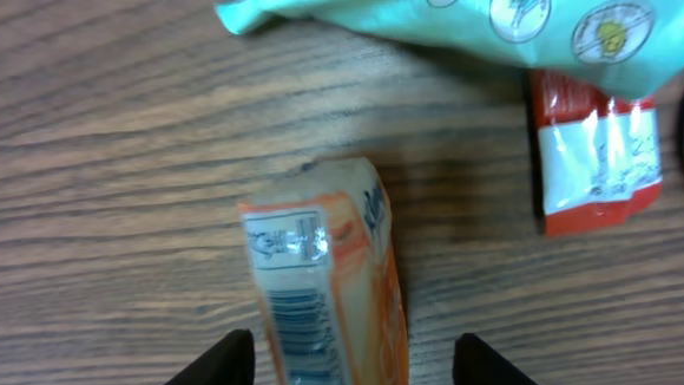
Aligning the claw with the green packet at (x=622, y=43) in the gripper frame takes 5 cm to the right and 7 cm up.
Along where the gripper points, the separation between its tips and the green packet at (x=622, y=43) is 1 cm.
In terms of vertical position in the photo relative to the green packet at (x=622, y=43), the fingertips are further down.
